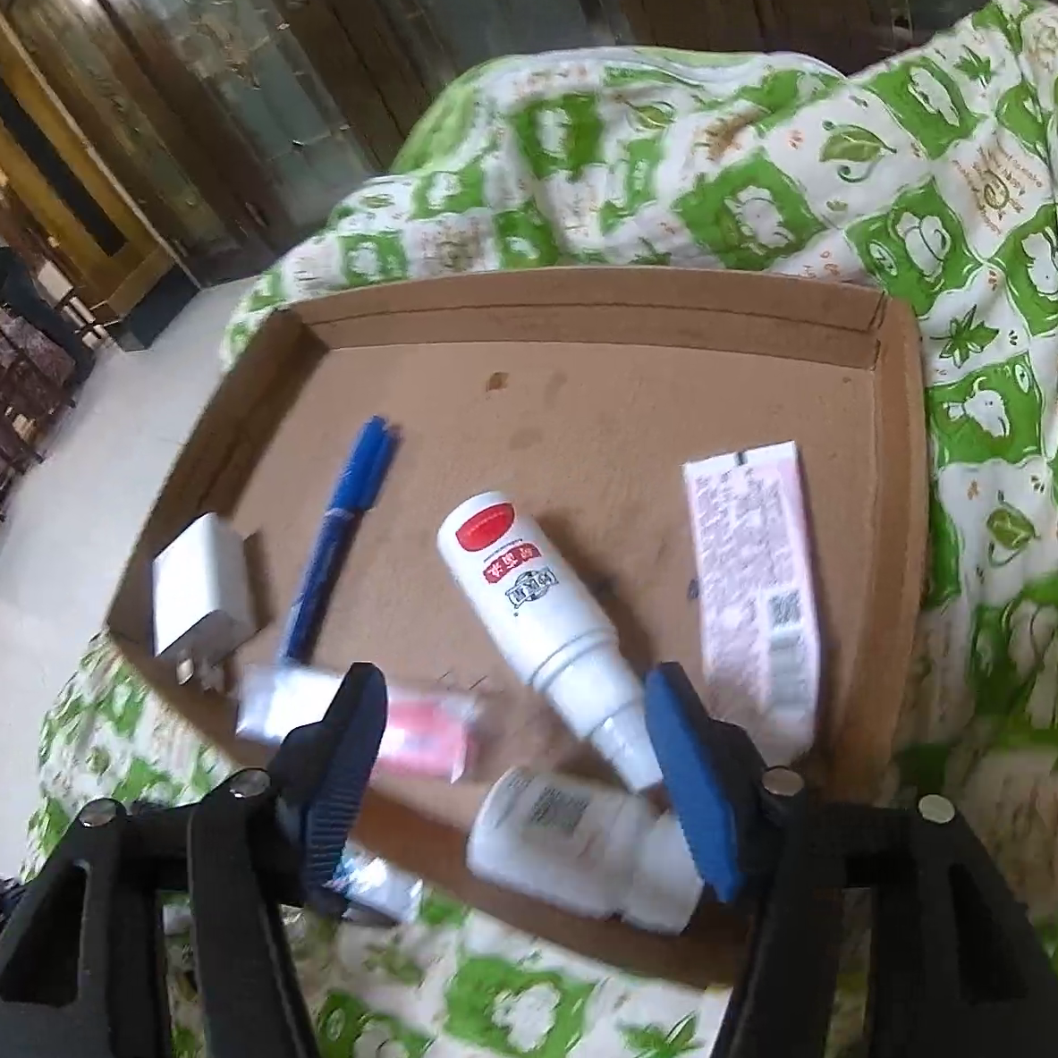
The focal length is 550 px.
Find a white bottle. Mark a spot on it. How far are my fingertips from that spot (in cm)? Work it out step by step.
Where the fingertips would meet: at (521, 680), depth ~ 12.9 cm
White bottle: at (545, 608), depth ~ 14.8 cm
Ahead = object depth - fingertip depth = 14.8 - 12.9 = 1.9 cm
Right of the fingertips ~ 0.7 cm
Down from the fingertips ~ -1.5 cm
Total distance = sqrt(ahead**2 + right**2 + down**2) = sqrt(1.9**2 + 0.7**2 + (-1.5)**2) = 2.5 cm
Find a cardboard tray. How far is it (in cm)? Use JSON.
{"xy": [899, 429], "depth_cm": 13.2}
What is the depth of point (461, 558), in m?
0.163
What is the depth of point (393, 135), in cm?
110.8
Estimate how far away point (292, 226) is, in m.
1.587
